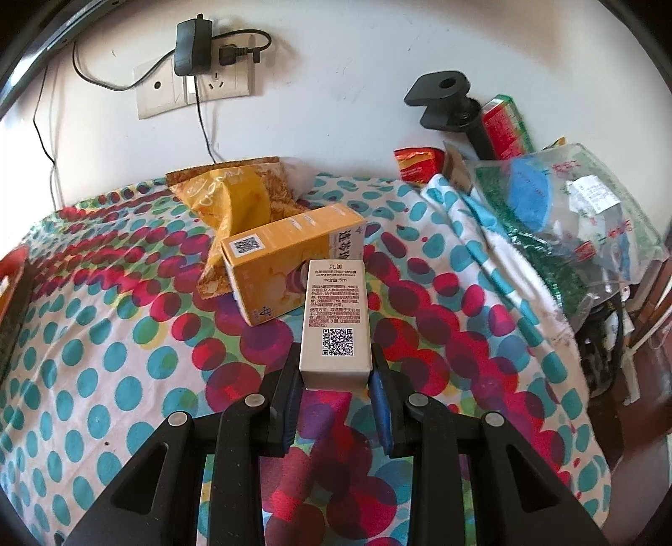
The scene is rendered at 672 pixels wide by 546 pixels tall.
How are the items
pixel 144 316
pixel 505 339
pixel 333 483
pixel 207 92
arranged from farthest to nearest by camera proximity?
pixel 207 92, pixel 144 316, pixel 505 339, pixel 333 483

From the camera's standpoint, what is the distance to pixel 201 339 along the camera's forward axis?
14.8 cm

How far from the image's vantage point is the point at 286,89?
0.239 meters

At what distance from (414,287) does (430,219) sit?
8.3cm

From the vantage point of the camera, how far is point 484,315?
0.154 m

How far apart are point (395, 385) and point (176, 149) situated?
37.8 centimetres

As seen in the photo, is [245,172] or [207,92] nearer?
[245,172]

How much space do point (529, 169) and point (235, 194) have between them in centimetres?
30.1

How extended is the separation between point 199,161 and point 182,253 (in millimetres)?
176

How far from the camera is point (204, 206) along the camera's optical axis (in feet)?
0.581

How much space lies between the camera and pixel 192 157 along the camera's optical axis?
0.286 m

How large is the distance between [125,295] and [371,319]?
0.200 meters

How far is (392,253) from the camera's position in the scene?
212 millimetres

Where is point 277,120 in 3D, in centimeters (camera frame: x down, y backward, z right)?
(-20.5, -26.9, -7.1)

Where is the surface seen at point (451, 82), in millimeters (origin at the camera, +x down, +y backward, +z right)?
(-208, -183, 119)

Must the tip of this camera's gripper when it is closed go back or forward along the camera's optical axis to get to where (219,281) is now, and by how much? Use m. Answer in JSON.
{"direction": "forward", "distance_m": 0.032}

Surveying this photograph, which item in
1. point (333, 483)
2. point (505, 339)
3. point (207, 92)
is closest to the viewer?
point (333, 483)

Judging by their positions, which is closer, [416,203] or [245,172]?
[245,172]

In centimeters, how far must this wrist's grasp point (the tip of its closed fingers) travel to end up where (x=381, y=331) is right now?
4.2

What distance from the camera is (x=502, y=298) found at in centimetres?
16.3

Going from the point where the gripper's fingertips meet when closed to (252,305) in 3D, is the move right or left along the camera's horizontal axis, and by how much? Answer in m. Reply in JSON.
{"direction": "left", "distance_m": 0.049}

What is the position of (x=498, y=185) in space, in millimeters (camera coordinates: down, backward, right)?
(-111, -231, 182)

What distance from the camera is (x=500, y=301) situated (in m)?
0.150

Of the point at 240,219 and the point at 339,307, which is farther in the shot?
the point at 240,219

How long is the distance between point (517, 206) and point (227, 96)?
0.349m

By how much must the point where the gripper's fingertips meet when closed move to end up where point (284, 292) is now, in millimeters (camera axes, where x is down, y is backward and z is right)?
(-32, -23, -31)

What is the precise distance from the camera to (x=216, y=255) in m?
0.159
